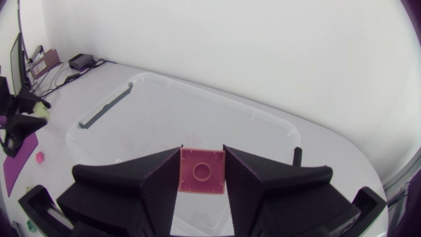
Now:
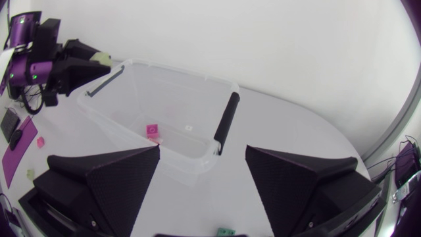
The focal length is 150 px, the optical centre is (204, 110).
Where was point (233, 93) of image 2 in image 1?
[297, 148]
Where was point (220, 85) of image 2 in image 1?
[274, 127]
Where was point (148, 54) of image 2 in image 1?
[166, 60]
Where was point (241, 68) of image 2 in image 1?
[278, 86]
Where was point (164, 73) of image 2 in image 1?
[191, 99]
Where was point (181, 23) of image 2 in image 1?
[209, 25]
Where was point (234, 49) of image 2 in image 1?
[272, 63]
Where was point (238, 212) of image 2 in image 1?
out of view
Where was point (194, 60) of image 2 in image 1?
[222, 72]
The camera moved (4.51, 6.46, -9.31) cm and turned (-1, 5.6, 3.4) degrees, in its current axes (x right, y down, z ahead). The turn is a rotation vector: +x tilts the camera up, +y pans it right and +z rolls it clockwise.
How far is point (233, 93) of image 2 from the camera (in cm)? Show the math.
Match in image 1: (297, 148)
Lens distortion: too large to triangulate
Depth ≈ 24.7 cm
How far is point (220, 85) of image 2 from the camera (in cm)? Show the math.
Match in image 1: (274, 127)
Lens distortion: too large to triangulate
Depth ≈ 29.4 cm
